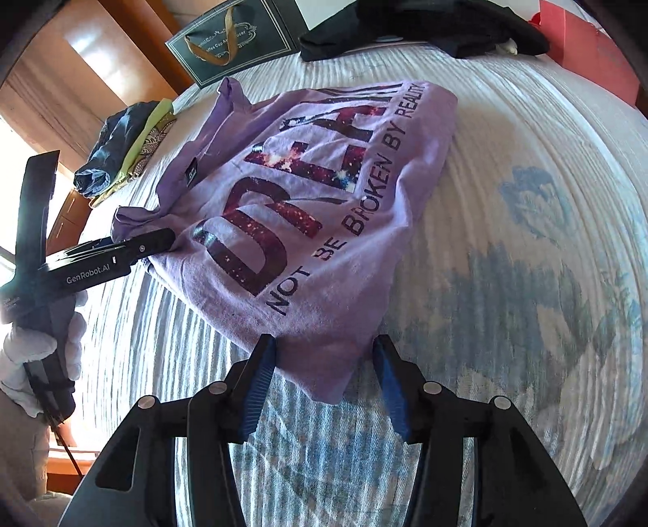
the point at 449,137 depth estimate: 14.8 cm.
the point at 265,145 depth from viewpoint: 17.0 cm.
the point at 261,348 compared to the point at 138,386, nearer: The point at 261,348.
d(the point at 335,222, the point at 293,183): 4.3 cm.
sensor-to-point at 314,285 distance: 12.2 cm.
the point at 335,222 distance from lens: 13.6 cm.
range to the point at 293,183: 15.2 cm.
